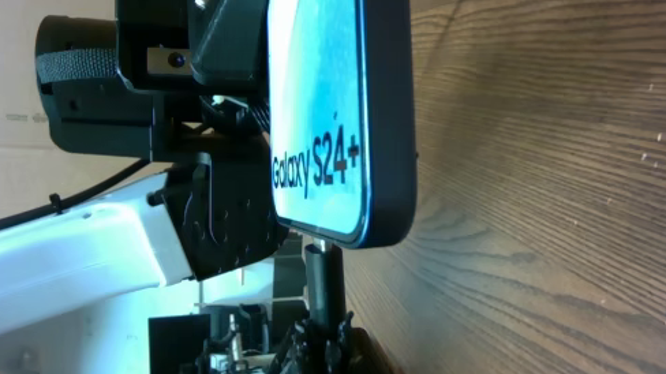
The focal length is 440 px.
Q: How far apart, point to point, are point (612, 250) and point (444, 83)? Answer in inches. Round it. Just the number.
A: 8
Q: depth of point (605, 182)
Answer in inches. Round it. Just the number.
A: 8
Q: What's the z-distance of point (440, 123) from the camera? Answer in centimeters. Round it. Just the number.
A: 37
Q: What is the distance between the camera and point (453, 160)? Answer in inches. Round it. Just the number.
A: 14
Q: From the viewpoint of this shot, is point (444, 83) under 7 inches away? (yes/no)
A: No
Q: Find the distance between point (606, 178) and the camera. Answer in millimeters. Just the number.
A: 214
